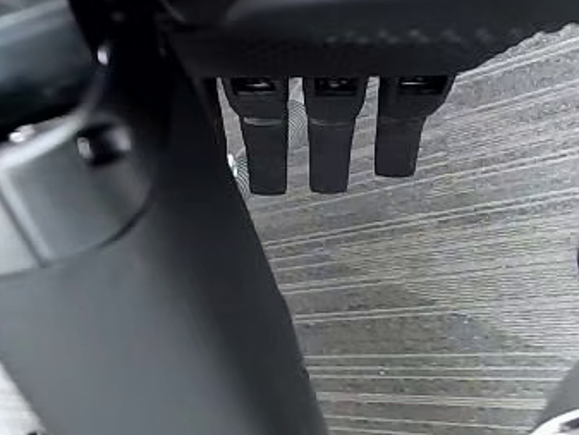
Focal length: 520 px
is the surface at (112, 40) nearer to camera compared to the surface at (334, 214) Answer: Yes
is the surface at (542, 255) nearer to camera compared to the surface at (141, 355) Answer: No
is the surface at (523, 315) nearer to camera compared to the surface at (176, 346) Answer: No
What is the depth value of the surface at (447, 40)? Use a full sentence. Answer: The surface at (447, 40) lies at roughly 2.5 inches from the camera.
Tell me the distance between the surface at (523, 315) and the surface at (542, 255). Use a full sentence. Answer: From the surface at (523, 315) to the surface at (542, 255) it is 3.0 inches.
